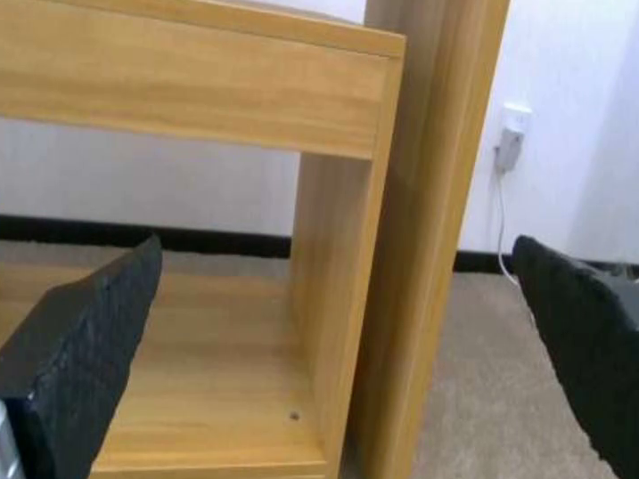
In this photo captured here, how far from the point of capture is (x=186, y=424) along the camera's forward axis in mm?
567

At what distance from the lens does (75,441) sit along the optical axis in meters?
0.077

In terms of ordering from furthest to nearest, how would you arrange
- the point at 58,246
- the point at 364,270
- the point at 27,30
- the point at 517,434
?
the point at 58,246 → the point at 517,434 → the point at 364,270 → the point at 27,30

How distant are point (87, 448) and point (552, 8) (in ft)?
4.256

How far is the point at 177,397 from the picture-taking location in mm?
600

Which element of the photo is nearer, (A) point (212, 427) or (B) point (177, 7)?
(B) point (177, 7)

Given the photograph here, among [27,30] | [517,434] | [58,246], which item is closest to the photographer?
[27,30]

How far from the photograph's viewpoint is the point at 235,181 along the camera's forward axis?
1.101m

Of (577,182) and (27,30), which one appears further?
(577,182)

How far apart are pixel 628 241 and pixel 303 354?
1.238 meters

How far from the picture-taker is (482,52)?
0.403 m

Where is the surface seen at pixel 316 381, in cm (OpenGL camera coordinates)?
(-0.5, -15.4, -62.1)

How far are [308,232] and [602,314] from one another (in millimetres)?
617

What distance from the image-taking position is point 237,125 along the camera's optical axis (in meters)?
0.397

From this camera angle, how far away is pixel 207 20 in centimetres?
36.6

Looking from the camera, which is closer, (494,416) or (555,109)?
(494,416)

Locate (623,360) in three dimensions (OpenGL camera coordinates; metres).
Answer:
(0.061, -0.018, -0.088)

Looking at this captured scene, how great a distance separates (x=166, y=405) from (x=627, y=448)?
23.06 inches

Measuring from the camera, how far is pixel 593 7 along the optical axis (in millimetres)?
1136

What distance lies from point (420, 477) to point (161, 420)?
404 millimetres

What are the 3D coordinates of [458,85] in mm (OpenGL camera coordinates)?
(136, 114, -433)

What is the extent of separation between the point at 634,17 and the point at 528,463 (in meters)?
0.963

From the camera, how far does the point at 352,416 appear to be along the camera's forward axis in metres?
0.692
